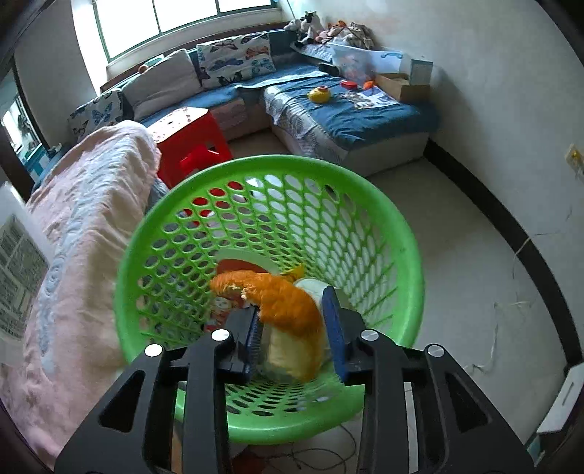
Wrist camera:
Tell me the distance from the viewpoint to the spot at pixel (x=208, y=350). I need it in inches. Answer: About 2.6 in from the camera.
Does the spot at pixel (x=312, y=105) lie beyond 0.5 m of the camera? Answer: yes
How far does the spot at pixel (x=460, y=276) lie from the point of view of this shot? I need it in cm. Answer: Around 74.5 cm.
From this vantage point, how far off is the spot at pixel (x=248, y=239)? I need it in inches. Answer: The spot at pixel (x=248, y=239) sits about 12.7 in away.
